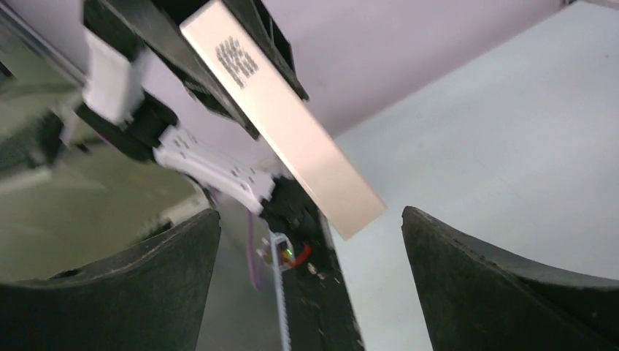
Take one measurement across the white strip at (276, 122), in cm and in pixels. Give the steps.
Real size ≈ 2.8 cm
Edges: (262, 135), (302, 102)
Size in the image = √((302 − 262)² + (135 − 102)²) = 52 px
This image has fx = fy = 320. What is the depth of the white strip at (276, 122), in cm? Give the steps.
Depth = focal length × real size ÷ size in the image = 320 × 2.8 ÷ 52 = 17.2 cm
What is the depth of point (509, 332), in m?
0.068
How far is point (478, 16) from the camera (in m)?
0.743
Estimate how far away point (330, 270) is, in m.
0.560
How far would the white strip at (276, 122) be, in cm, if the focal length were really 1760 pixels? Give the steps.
Depth = focal length × real size ÷ size in the image = 1760 × 2.8 ÷ 52 = 94.8 cm
